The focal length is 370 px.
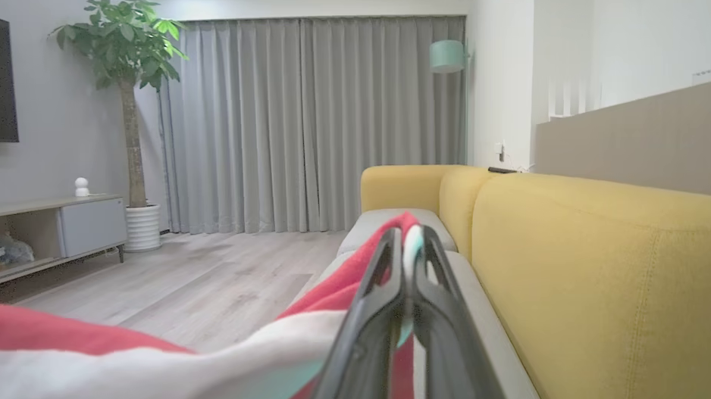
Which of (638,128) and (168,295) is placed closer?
(638,128)

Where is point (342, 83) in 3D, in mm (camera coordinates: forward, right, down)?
(3571, -116, -1083)

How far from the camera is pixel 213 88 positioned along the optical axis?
146.44 inches

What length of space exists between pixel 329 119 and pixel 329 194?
711 mm

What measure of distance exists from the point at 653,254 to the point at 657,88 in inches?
40.78

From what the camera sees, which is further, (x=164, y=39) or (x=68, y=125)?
(x=164, y=39)

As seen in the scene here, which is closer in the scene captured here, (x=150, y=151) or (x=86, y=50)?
(x=86, y=50)

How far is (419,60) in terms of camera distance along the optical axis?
11.349 ft

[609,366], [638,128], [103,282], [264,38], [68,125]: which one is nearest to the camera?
[609,366]

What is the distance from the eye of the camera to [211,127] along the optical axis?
12.319 ft

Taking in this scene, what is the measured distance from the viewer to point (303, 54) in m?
3.591

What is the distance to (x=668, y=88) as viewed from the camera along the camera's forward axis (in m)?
1.073

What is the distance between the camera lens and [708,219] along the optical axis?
0.430m

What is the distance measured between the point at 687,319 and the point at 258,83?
3725mm

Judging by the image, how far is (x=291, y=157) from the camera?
145.39 inches

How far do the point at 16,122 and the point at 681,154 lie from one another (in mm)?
3173

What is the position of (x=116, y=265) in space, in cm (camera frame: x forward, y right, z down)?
(279.3, -165.2, 46.2)

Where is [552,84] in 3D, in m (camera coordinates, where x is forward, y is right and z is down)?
(1.588, 0.884, -0.520)

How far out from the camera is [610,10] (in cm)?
140.2

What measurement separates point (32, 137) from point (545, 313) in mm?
3107

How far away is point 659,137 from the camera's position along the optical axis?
790 millimetres

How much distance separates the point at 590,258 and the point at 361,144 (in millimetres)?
3138

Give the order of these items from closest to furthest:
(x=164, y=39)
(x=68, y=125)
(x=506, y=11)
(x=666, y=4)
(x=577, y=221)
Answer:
1. (x=577, y=221)
2. (x=666, y=4)
3. (x=506, y=11)
4. (x=68, y=125)
5. (x=164, y=39)
